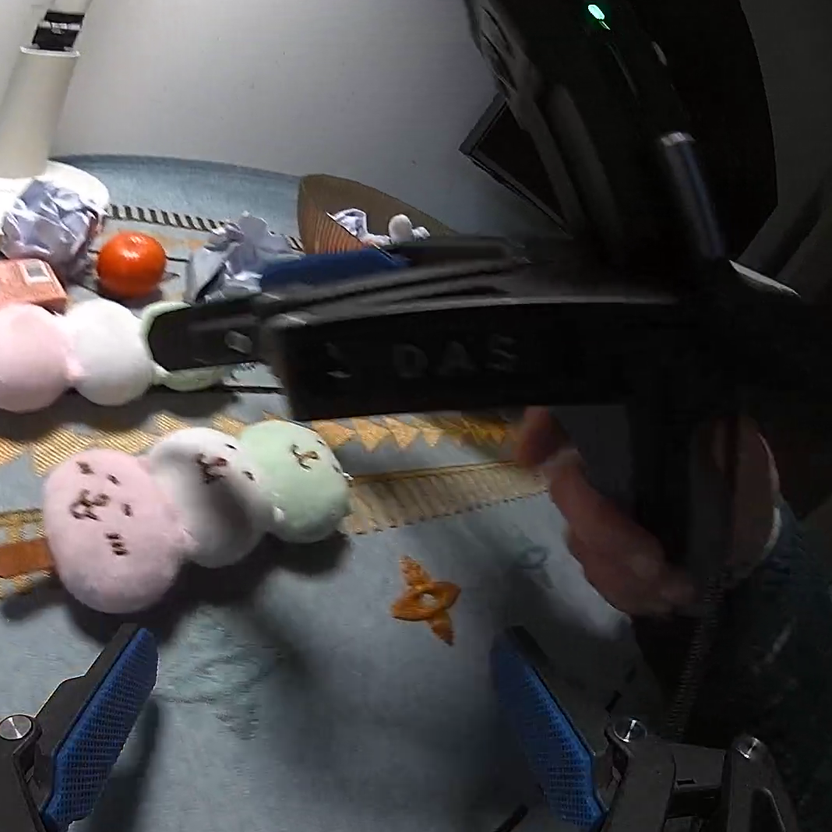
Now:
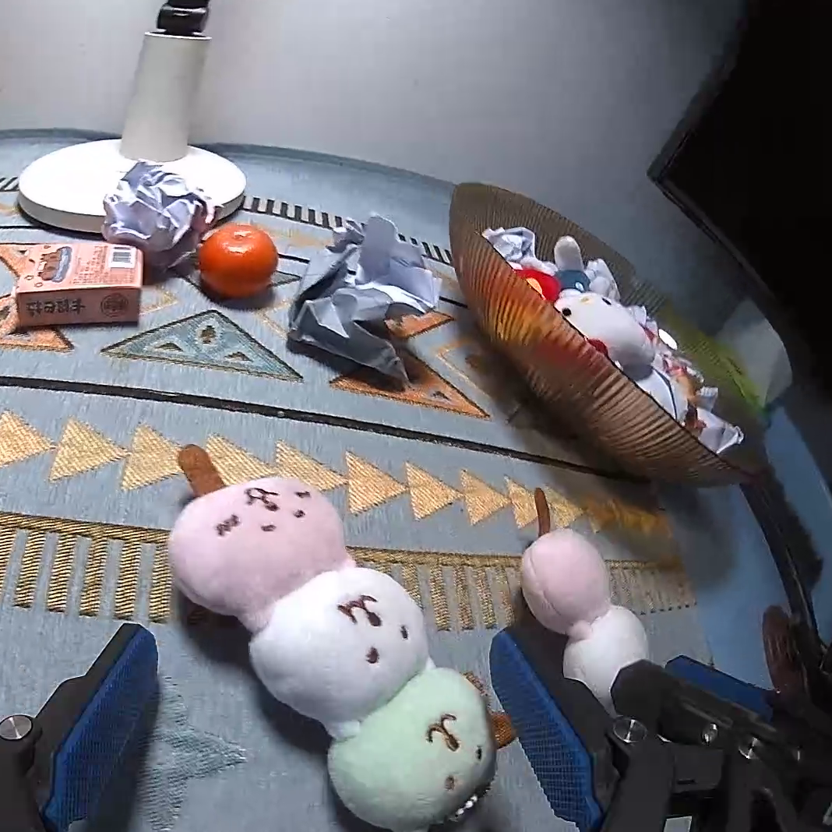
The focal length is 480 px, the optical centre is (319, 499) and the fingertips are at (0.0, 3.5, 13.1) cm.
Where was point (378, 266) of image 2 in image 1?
[246, 257]
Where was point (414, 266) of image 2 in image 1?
[282, 254]
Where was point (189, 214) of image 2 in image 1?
[84, 226]
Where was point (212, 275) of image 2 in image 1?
[113, 280]
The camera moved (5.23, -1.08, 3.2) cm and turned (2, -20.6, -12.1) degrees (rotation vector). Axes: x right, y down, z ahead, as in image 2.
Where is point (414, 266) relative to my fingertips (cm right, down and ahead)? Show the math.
Same point in image 1: (282, 254)
Lens distortion: noticeable, but triangulation still works here
With the camera's turn undone = (282, 254) rotated by (-2, 20.6, 12.1) degrees = (510, 278)
Shift in x = 510 - 414 = 96 px
Pixels from centre = 510 - 319 = 191 px
Depth = (focal length * move right - pixels from centre * move ahead) / shift = (480 * 5.23 - 191 * 3.2) / 96 = (2510.4 - 611.2) / 96 = 1899.2 / 96 = 19.8 cm
Right of the camera: about 4.4 cm
Down from the camera: about -10.7 cm
Offset = (right, down, depth) - fingertips = (4.4, -10.7, 19.8) - (0.0, 3.5, 13.1) = (4.4, -14.2, 6.7) cm
Between the fingers? no
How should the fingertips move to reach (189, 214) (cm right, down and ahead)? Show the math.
Same point in image 1: (84, 226)
Lens distortion: too large to triangulate
Depth: about 19.7 cm
Right of the camera: about -6.3 cm
Down from the camera: about -13.9 cm
Offset = (right, down, depth) - fingertips = (-6.3, -13.9, 19.7) - (0.0, 3.5, 13.1) = (-6.3, -17.4, 6.6) cm
Between the fingers? no
